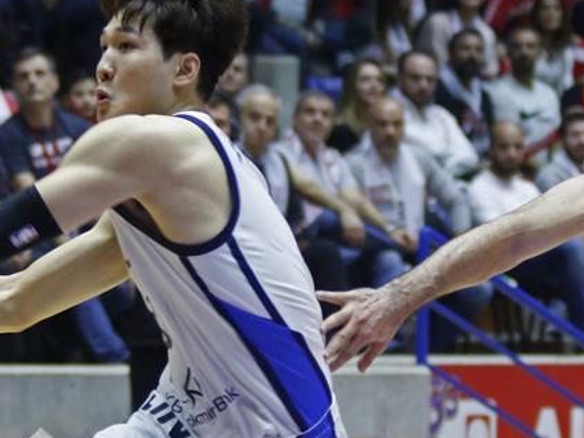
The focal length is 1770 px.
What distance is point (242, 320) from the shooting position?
3.89 meters

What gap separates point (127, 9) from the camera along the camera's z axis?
4159 millimetres

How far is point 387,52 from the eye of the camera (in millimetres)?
12744

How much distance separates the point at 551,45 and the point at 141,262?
9746 millimetres

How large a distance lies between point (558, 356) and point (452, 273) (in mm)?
6647

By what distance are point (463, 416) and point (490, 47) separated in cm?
356

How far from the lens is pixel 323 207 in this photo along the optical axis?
9.89 meters

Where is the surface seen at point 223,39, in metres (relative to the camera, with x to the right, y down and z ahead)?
(-0.16, -0.43, 4.21)

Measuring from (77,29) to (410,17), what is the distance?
2903mm

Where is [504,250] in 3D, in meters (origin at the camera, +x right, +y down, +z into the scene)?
(0.53, 0.08, 4.48)

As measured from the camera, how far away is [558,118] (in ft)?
41.6

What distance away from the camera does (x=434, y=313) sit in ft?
34.6

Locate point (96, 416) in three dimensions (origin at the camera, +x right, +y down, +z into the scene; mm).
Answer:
(-965, 975, 8742)

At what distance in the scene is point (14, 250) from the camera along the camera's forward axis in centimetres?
369

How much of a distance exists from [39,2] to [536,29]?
4064 millimetres

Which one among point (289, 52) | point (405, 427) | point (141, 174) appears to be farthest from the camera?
point (289, 52)

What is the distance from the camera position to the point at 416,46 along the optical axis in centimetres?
1284

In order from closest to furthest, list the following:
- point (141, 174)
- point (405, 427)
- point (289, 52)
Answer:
1. point (141, 174)
2. point (405, 427)
3. point (289, 52)

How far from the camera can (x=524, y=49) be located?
1267 cm

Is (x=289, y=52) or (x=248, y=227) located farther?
(x=289, y=52)

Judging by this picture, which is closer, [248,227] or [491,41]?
[248,227]

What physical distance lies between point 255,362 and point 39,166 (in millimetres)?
5380

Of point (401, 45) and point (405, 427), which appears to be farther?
point (401, 45)
